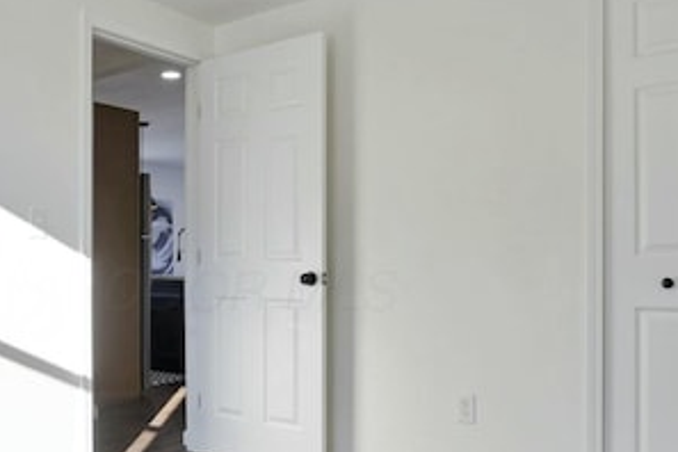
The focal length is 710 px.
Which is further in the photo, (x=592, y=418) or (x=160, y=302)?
(x=160, y=302)

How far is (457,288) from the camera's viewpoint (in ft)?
10.7

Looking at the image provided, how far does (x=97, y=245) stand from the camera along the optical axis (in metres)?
5.28

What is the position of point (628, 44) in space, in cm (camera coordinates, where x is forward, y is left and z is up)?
(297, -109, 68)

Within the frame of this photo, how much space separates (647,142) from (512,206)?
1.80ft

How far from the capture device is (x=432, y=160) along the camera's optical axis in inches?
133

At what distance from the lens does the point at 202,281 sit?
394 cm

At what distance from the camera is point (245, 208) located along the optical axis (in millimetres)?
3797

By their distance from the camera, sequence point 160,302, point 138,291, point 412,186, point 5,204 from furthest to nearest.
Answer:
point 160,302
point 138,291
point 412,186
point 5,204

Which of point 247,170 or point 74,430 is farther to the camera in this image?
point 247,170

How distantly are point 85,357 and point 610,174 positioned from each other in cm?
241

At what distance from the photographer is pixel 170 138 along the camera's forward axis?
817 centimetres

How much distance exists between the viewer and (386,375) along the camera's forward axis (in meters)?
3.42

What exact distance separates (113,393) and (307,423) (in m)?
2.43

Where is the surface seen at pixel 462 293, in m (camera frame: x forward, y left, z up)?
(3.24, -0.53, -0.31)

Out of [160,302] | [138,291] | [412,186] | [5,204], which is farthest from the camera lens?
[160,302]

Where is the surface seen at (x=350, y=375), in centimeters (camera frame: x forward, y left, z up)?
(353, -5, -75)

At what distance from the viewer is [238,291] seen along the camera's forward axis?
3797mm

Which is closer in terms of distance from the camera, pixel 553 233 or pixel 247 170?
pixel 553 233

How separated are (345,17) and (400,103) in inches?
22.2

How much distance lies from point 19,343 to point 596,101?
2580mm

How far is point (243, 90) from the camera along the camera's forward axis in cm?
383

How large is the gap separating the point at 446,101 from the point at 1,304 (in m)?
2.16
